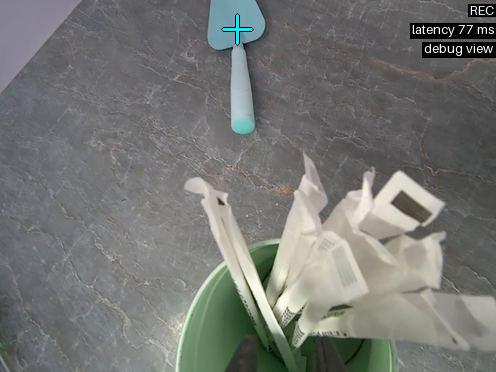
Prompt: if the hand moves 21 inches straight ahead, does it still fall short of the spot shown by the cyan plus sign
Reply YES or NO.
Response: NO

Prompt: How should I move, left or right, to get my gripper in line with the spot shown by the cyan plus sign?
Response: Left, as far as I can tell.

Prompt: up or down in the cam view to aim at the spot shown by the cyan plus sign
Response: Up from the camera's view.

